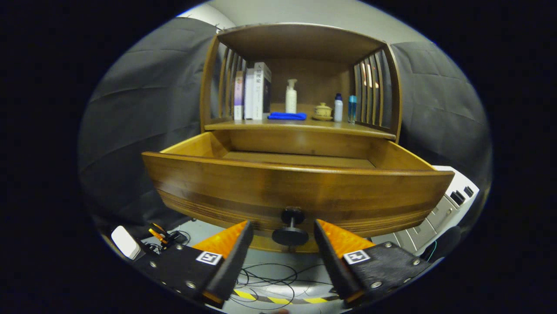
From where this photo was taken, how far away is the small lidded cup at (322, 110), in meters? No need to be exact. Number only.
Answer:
0.50
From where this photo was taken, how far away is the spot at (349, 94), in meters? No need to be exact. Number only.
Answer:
0.56
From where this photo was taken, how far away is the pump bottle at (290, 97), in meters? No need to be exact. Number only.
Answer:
0.50
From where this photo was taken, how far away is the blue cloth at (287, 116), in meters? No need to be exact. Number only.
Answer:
0.50
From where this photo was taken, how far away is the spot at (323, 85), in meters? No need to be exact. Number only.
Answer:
0.56
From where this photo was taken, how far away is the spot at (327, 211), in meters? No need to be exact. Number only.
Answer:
0.15
